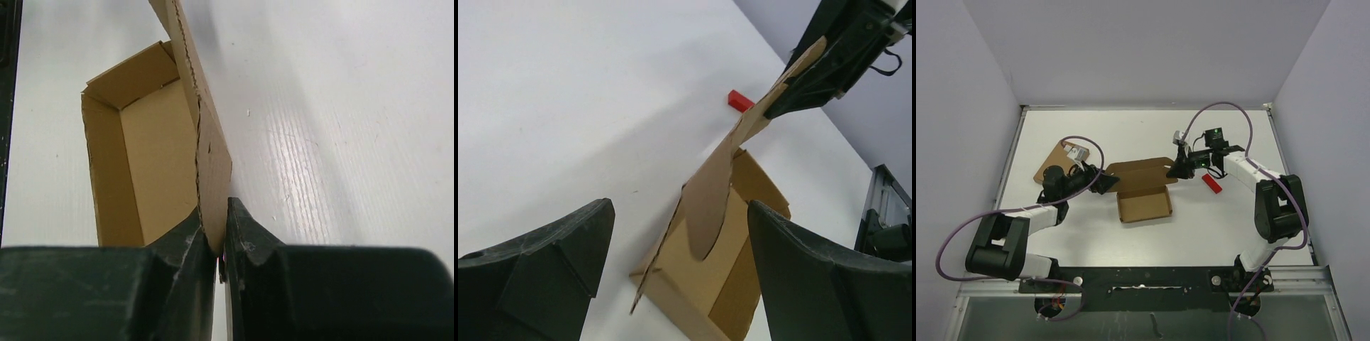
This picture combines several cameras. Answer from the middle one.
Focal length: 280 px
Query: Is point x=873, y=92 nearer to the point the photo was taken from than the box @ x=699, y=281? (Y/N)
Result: N
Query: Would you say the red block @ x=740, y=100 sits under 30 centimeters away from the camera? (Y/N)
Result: N
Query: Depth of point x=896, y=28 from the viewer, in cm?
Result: 23.6 centimeters
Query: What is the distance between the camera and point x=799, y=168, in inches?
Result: 20.0 inches
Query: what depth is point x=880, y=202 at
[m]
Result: 0.638 meters
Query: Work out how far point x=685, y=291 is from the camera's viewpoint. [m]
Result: 0.274 meters
